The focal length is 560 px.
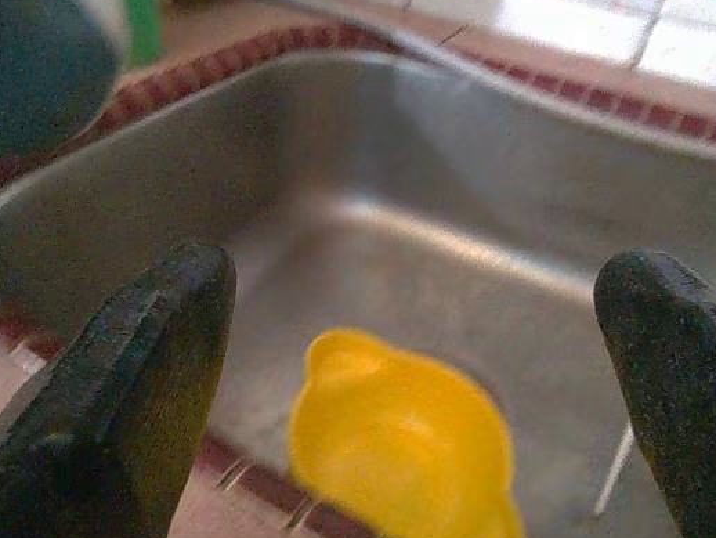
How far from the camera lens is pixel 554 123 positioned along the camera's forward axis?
0.36m

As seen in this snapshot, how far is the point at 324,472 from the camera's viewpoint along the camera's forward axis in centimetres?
29.1

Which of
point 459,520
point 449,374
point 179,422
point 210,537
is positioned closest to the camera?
point 179,422

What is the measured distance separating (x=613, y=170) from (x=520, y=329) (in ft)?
0.41

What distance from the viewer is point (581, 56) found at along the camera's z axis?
407 mm

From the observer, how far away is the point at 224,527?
131 mm

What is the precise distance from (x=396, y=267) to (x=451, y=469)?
184mm

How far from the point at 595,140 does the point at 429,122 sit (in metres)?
0.12

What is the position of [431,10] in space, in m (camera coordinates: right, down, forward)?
(0.060, -0.211, 0.445)

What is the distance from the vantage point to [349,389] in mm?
306

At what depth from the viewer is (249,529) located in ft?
0.43

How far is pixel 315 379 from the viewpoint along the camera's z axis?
0.965 ft

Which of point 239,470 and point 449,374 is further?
point 449,374

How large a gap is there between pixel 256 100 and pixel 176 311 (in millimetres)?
316

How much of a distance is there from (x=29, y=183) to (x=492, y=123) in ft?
0.93

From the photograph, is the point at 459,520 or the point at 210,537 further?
the point at 459,520

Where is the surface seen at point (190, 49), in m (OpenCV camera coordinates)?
(-0.104, -0.136, 0.339)

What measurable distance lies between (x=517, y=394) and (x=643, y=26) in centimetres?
27.3

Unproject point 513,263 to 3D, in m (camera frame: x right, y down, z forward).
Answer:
(0.121, -0.004, 0.433)

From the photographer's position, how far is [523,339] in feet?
1.30

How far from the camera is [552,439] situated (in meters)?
0.34

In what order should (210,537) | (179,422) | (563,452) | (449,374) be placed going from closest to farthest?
(179,422) → (210,537) → (449,374) → (563,452)

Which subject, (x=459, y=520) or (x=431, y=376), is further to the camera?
(x=431, y=376)
